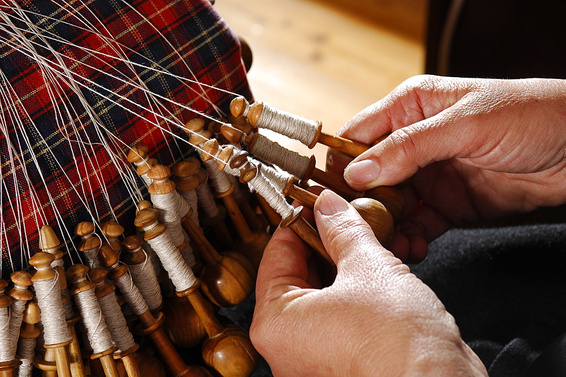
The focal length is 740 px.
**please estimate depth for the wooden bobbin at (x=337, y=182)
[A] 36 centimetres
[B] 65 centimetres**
A

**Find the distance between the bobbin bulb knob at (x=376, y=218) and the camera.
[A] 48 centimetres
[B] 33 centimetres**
B

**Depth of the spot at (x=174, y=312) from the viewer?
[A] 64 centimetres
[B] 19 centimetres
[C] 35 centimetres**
C

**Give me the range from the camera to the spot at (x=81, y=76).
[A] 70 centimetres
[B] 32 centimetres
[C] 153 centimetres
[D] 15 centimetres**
B

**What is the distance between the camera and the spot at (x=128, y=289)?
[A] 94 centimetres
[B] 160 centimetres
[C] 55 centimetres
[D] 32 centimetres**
D

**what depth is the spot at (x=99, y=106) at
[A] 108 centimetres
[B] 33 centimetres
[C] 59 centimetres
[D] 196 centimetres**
B

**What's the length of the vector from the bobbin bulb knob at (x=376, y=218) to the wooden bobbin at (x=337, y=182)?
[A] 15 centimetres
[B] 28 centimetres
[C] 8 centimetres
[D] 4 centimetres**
D

